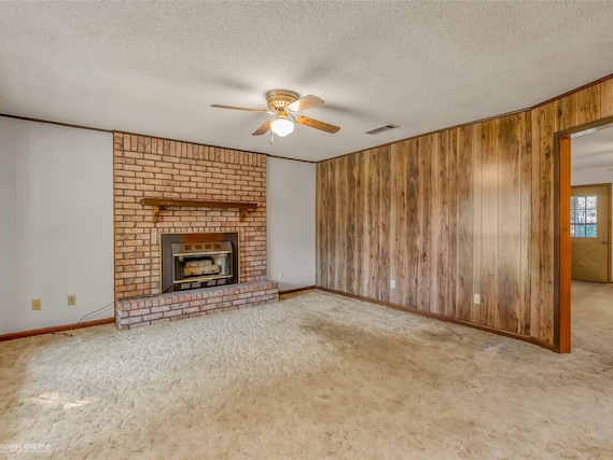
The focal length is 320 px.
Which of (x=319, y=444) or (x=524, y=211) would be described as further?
(x=524, y=211)

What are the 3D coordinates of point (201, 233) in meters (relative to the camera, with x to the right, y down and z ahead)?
(-1.50, 0.05, 4.69)

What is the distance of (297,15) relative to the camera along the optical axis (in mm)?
1782

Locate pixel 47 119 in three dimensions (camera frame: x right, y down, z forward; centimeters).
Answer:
(-281, -121, 361)

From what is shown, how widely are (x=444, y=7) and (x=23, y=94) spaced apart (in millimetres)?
3471

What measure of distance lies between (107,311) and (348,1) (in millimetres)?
4155

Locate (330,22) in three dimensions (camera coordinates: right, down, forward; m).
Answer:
(0.14, -1.19, 1.83)

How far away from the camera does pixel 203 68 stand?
240cm

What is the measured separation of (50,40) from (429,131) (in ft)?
12.2

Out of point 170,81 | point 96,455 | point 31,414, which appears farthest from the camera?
point 170,81

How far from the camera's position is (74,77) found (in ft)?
8.44

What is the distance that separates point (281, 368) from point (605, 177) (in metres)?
7.43

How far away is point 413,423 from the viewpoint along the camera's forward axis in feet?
6.25

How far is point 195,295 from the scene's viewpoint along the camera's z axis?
4239 millimetres

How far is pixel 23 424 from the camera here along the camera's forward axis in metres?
1.98

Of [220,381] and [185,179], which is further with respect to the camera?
[185,179]

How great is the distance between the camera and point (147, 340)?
11.0ft

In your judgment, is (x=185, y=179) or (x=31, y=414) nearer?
(x=31, y=414)

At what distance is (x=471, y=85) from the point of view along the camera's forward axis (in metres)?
2.66

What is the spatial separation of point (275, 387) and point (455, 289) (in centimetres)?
255

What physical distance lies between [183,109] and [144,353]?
238 cm

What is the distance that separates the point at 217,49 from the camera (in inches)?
84.0

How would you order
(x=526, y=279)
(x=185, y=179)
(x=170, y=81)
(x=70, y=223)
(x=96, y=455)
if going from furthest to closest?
(x=185, y=179), (x=70, y=223), (x=526, y=279), (x=170, y=81), (x=96, y=455)
